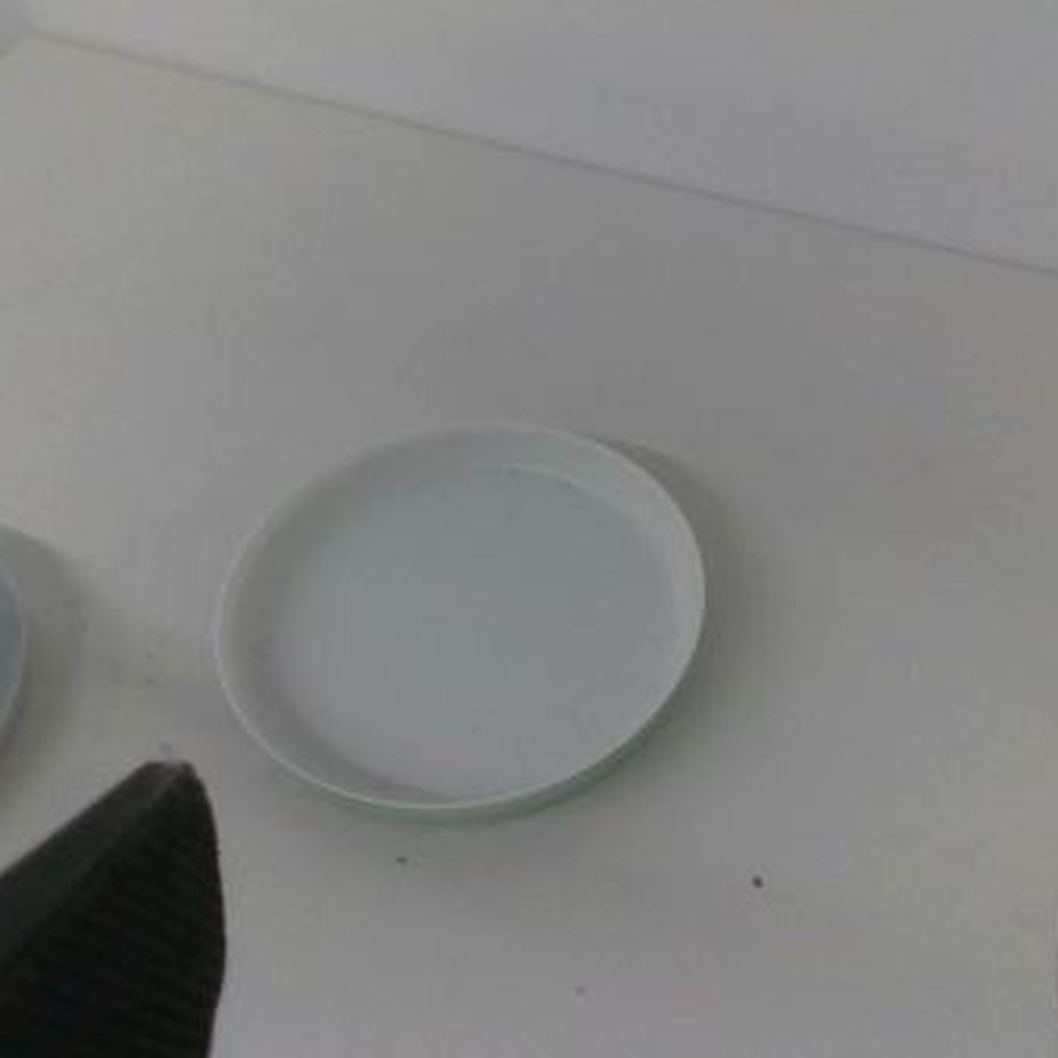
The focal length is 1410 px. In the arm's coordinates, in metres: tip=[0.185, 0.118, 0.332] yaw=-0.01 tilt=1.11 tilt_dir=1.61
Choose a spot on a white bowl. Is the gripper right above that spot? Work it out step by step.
White bowl: at (463, 613)
Going straight down, the gripper lands: below the picture
Error right in the picture ~ -0.082 m
Error up in the picture ~ 0.289 m
Picture right, in the arm's axes = (cos(yaw), sin(yaw)) = (cos(-0.01), sin(-0.01)) = (1.000, -0.010)
Picture up, in the arm's axes = (-sin(yaw), cos(yaw)) = (0.010, 1.000)
Move = error right * picture right + error up * picture up = -0.082 * (1.000, -0.010) + 0.289 * (0.010, 1.000) = (-0.079, 0.290) m
New position = tip + move = (0.185, 0.118) + (-0.079, 0.290) = (0.106, 0.408) m
Distance to move = sqrt((-0.079)**2 + 0.290**2) = 0.301 m
Lined up (within 0.02 m)? 0.301 >= 0.02, so no
